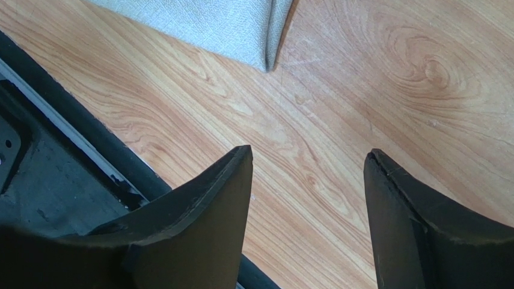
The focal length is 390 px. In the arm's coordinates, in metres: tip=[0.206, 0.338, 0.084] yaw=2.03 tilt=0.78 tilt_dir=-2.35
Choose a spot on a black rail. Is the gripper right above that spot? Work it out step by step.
Black rail: at (64, 87)
Spot straight below the gripper: (346, 123)
Gap right in the picture ≈ -0.207 m
Gap up in the picture ≈ 0.017 m
Picture right, in the arm's axes = (cos(yaw), sin(yaw)) = (cos(2.03), sin(2.03)) = (-0.443, 0.896)
Picture up, in the arm's axes = (-sin(yaw), cos(yaw)) = (-0.896, -0.443)
Move = gap right × picture right + gap up × picture up = -0.207 × (-0.443, 0.896) + 0.017 × (-0.896, -0.443) = (0.076, -0.193) m
Target = tip + move = (0.206, 0.338) + (0.076, -0.193) = (0.282, 0.145) m
Distance to move = √(0.076² + (-0.193)²) = 0.207 m
Lined up (within 0.02 m)? 0.207 ≥ 0.02, so no
